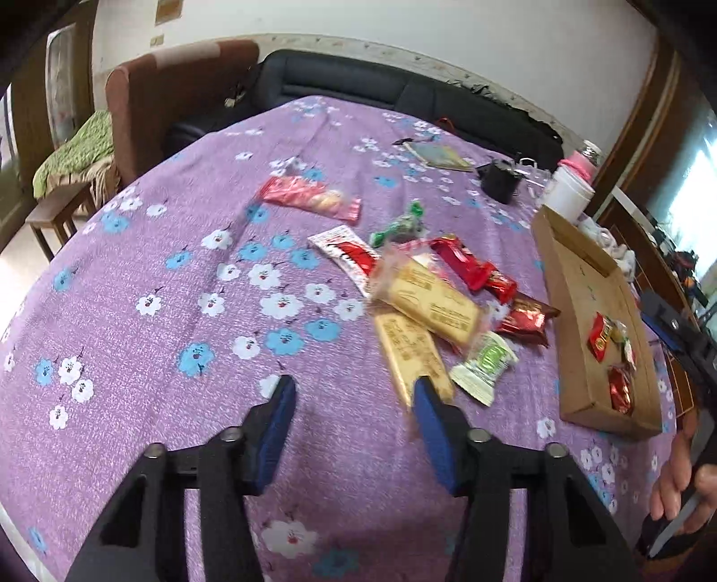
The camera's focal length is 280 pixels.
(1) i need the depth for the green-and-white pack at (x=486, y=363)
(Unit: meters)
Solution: Approximately 0.169 meters
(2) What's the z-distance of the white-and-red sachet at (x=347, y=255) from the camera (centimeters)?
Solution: Approximately 20.6 centimeters
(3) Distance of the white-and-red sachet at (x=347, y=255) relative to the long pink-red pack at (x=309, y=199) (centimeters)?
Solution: Approximately 7.8 centimeters
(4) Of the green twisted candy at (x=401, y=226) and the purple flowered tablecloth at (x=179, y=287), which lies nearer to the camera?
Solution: The purple flowered tablecloth
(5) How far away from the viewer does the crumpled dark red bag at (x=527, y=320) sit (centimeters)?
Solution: Approximately 19.8 centimeters
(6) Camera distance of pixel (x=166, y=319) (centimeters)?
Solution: Approximately 15.0 centimeters
